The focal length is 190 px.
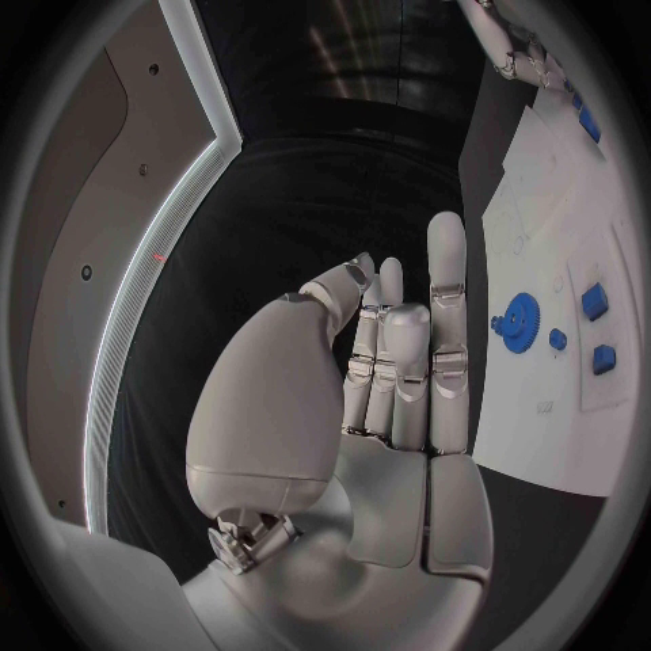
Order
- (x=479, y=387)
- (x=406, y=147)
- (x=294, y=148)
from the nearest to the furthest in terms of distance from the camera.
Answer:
(x=479, y=387), (x=406, y=147), (x=294, y=148)

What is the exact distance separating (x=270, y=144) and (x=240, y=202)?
605 millimetres

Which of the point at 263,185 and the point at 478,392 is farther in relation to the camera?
the point at 263,185

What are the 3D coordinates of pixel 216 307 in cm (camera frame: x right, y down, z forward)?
(-50.9, -7.2, 74.9)

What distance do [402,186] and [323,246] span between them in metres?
0.435

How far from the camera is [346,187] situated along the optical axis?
777mm

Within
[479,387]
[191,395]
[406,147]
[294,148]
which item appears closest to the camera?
[479,387]

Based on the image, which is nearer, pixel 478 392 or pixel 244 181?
pixel 478 392

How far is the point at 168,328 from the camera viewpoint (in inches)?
31.91

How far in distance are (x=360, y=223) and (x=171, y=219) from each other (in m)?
1.462

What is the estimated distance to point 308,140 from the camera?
1.036 meters

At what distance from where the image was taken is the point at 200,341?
0.718 meters

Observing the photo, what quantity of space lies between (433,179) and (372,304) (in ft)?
3.012

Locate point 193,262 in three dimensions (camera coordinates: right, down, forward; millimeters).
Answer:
(-821, -314, 922)

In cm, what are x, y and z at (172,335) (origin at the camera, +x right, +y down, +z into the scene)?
(-83.1, 3.7, 78.3)

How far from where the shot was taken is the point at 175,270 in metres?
0.970

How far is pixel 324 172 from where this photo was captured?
854 millimetres

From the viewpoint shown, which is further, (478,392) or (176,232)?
(176,232)

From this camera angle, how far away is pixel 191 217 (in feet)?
3.793

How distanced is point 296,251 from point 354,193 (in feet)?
1.138

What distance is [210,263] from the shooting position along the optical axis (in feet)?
2.821

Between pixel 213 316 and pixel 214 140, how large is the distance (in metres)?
1.461

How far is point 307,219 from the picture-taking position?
76.9 centimetres
